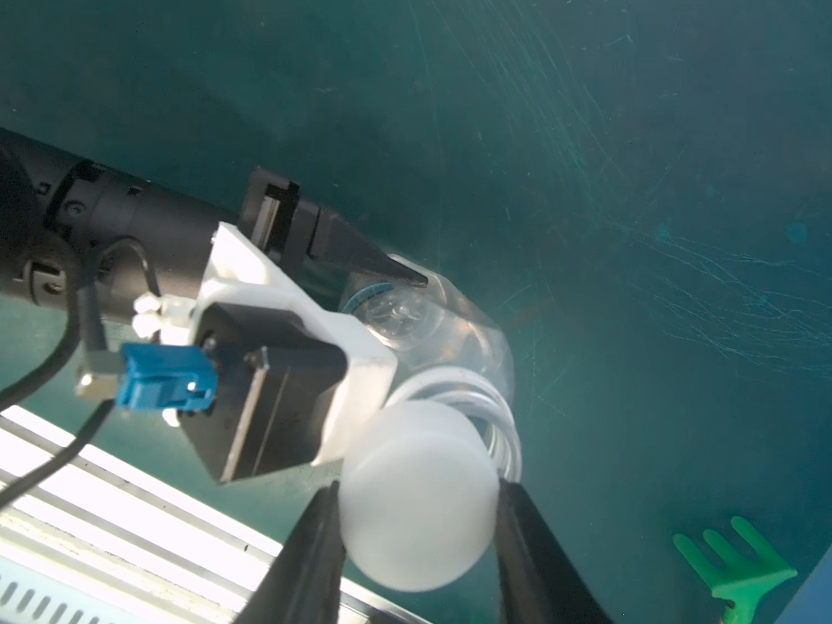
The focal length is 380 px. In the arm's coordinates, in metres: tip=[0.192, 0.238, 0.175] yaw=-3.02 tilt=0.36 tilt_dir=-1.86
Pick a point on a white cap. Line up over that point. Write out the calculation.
White cap: pixel (417, 521)
Where the gripper would land: (407, 511)
Gap right in the picture ≈ 0.000 m
Gap up in the picture ≈ 0.003 m
Picture right, in the arm's axes = (cos(yaw), sin(yaw)) = (cos(-3.02), sin(-3.02)) = (-0.993, -0.121)
Picture up, in the arm's axes = (-sin(yaw), cos(yaw)) = (0.121, -0.993)
Move = gap right × picture right + gap up × picture up = 0.000 × (-0.993, -0.121) + 0.003 × (0.121, -0.993) = (0.000, -0.003) m
New position = tip + move = (0.192, 0.238) + (0.000, -0.003) = (0.192, 0.235) m
Length of the move = √(0.000² + (-0.003)²) = 0.003 m
Lined up before moving (within 0.02 m)? 0.003 < 0.02, so yes
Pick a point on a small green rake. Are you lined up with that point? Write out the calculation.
Small green rake: pixel (735, 569)
Where the gripper would land: (407, 511)
Gap right in the picture ≈ 0.285 m
Gap up in the picture ≈ -0.173 m
Picture right, in the arm's axes = (cos(yaw), sin(yaw)) = (cos(-3.02), sin(-3.02)) = (-0.993, -0.121)
Picture up, in the arm's axes = (-sin(yaw), cos(yaw)) = (0.121, -0.993)
Move = gap right × picture right + gap up × picture up = 0.285 × (-0.993, -0.121) + (-0.173) × (0.121, -0.993) = (-0.304, 0.137) m
New position = tip + move = (0.192, 0.238) + (-0.304, 0.137) = (-0.112, 0.375) m
Length of the move = √((-0.304)² + 0.137²) = 0.333 m
Lined up (within 0.02 m)? 0.333 ≥ 0.02, so no
